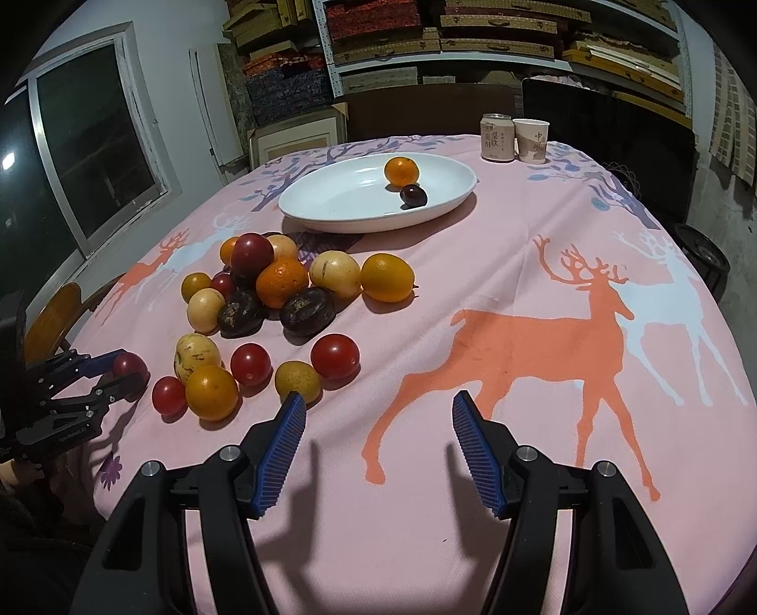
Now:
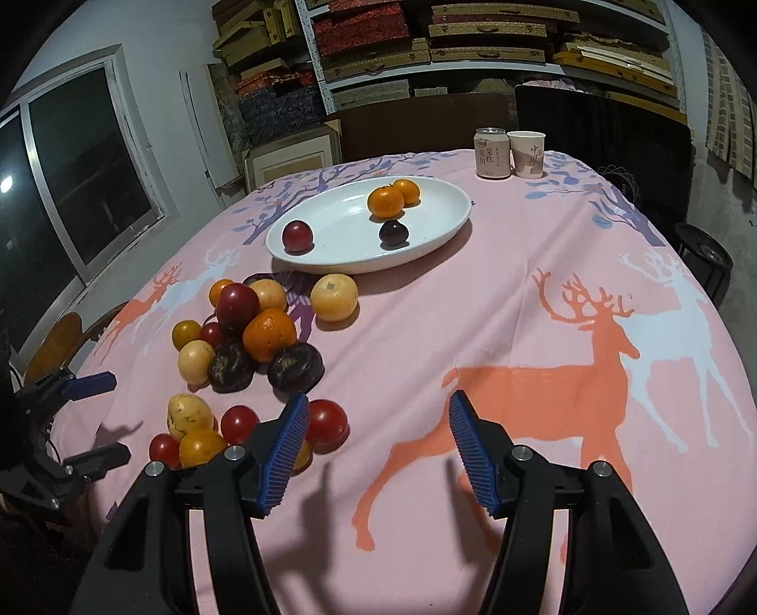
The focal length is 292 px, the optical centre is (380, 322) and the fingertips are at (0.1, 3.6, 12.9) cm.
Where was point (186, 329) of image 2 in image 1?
[195, 281]
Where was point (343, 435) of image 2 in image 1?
[355, 369]
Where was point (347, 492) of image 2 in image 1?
[358, 421]
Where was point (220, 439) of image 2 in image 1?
[228, 375]
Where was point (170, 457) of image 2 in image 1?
[174, 399]
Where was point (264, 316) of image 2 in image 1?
[279, 263]
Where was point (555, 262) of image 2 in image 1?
[555, 231]
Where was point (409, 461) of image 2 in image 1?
[421, 394]
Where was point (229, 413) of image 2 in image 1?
[239, 350]
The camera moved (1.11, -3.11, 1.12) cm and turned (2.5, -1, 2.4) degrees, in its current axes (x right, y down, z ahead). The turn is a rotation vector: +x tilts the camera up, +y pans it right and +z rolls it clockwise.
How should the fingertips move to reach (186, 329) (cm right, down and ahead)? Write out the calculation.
Same point in image 1: (195, 281)
Lens distortion: too large to triangulate
Depth by eye ≈ 24.9 cm
Right of the camera ≈ -19.8 cm
Down from the camera ≈ 0.7 cm
Offset = (right, down, depth) - fingertips = (-19.8, 0.7, 24.9) - (0.1, 3.6, 12.9) = (-19.9, -2.9, 12.0) cm
Is that point where the fingertips would close? no
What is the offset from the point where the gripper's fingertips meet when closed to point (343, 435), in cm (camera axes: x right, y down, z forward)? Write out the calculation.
Same point in image 1: (355, 369)
Lens distortion: too large to triangulate
Depth by eye ≈ 16.4 cm
Right of the camera ≈ -2.2 cm
Down from the camera ≈ 6.8 cm
Offset = (right, down, depth) - fingertips = (-2.2, 6.8, 16.4) - (0.1, 3.6, 12.9) = (-2.3, 3.2, 3.5) cm
Is that point where the fingertips would close? no
